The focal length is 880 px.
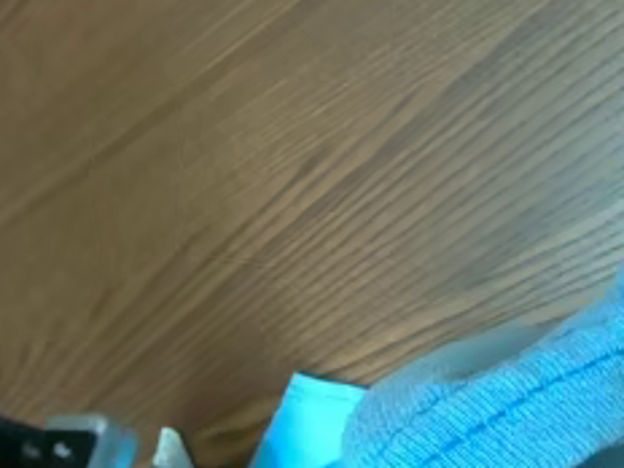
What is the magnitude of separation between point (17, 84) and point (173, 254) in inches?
7.78

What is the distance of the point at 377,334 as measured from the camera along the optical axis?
1.721 ft

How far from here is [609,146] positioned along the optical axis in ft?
1.516

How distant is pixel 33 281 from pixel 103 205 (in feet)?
0.267

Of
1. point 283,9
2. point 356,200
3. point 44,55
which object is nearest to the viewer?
point 356,200

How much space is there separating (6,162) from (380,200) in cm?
31.2

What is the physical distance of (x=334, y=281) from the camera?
541 mm

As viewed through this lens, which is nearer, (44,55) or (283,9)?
(283,9)

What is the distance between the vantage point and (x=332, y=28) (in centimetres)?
55.4

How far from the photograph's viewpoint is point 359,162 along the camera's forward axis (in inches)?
21.21

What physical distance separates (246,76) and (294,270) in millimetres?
134

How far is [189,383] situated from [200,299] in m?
0.055

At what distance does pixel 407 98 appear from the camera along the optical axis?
525mm

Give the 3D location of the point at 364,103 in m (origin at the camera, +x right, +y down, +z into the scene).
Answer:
(0.034, -0.081, 0.539)

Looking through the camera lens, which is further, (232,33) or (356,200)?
(232,33)

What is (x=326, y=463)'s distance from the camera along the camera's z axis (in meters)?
0.523

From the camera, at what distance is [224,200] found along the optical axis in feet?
1.924

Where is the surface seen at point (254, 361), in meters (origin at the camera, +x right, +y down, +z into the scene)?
(-0.034, 0.081, 0.566)

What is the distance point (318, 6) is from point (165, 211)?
0.566 feet

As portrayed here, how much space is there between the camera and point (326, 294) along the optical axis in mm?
543

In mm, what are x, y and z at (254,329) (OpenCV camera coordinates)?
(-34, 61, 567)

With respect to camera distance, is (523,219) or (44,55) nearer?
(523,219)

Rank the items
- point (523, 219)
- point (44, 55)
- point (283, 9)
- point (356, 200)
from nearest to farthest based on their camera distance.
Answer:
point (523, 219) → point (356, 200) → point (283, 9) → point (44, 55)
